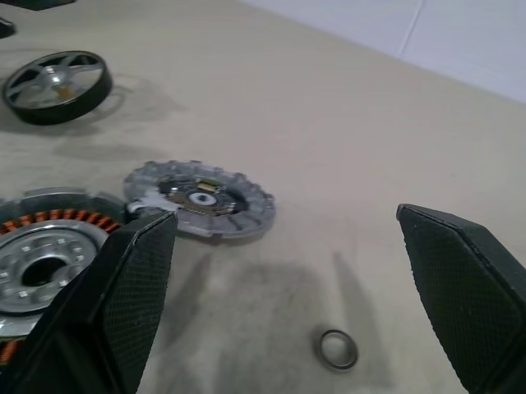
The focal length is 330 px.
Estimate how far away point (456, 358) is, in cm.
7.0
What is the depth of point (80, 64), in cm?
28.8
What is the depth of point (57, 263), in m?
0.158
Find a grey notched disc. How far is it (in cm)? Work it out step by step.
Location: (216, 203)
Edge pixels: (126, 178), (273, 220)
Size in pixels = √((273 - 126)² + (220 - 178)²) = 153 px
Actual size ≈ 9.6 cm
Distance from the camera = focal length × actual size / size in pixels = 330 × 9.6 / 153 = 20.7 cm
